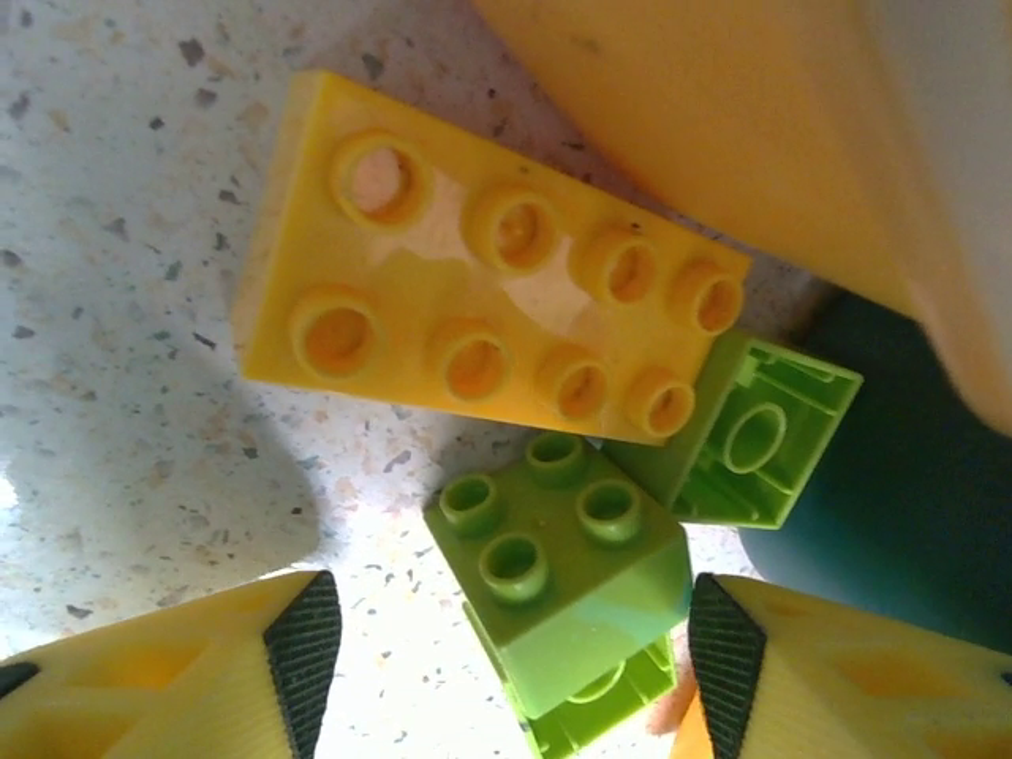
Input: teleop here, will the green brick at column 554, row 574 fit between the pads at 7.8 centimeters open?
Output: yes
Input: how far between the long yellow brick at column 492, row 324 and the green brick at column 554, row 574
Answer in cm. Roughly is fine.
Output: 4
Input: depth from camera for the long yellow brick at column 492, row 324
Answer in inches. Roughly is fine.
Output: 3
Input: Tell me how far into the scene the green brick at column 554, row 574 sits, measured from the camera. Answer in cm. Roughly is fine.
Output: 9
